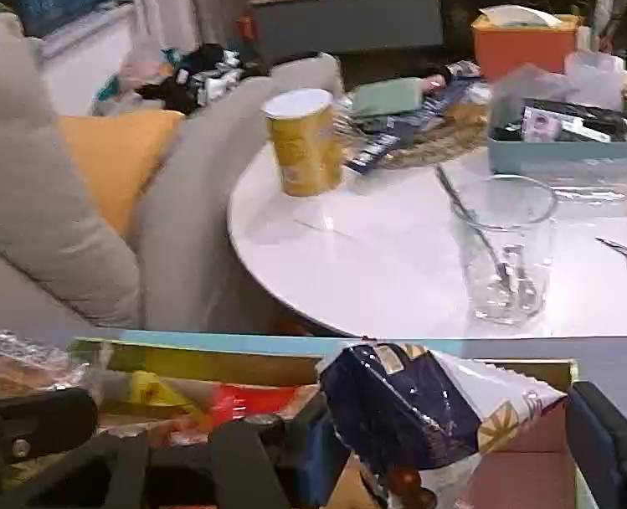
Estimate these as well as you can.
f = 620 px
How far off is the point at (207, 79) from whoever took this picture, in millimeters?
1390 mm
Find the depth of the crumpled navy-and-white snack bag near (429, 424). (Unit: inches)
4.3 in
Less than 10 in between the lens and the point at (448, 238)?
No
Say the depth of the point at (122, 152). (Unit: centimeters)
93.2 cm
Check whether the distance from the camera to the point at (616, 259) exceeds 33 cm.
Yes
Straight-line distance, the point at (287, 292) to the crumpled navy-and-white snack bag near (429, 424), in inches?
20.0 in
